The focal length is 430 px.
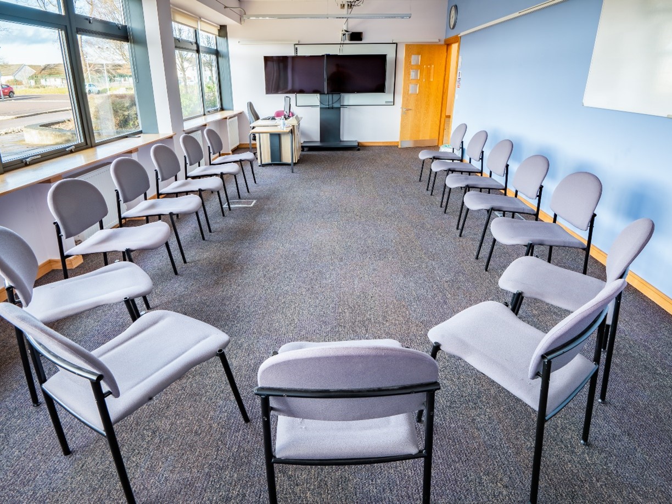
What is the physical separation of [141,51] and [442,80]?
587cm

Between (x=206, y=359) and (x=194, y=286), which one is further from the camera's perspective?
(x=194, y=286)

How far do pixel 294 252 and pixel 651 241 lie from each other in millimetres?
2719

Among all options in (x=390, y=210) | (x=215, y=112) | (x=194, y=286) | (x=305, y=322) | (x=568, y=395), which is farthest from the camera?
(x=215, y=112)

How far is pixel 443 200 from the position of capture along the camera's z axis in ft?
17.6

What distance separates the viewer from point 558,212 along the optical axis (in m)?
3.05

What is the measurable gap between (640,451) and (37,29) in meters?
5.06

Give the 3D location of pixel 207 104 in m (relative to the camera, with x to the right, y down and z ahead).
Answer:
(-2.37, -2.74, 8.05)

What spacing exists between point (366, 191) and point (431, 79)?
435 cm

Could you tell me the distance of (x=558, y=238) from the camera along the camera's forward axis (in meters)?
2.75

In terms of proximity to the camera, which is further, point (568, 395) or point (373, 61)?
point (373, 61)

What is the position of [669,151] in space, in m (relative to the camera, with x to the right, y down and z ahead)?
(2.22, -0.67, 2.77)

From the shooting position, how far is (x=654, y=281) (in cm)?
293

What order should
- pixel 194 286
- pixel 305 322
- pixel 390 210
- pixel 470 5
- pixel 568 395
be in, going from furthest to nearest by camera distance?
pixel 470 5, pixel 390 210, pixel 194 286, pixel 305 322, pixel 568 395

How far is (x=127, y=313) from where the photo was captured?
2819 millimetres

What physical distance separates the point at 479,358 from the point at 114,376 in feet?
4.33

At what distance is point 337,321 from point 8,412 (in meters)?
1.68

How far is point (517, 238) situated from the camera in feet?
9.09

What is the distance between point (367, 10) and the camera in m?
8.29

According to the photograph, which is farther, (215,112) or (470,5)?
(215,112)

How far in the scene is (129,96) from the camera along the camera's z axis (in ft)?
17.4

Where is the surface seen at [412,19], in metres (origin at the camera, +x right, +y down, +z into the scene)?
(1.51, -4.58, 8.40)

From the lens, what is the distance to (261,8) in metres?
8.36
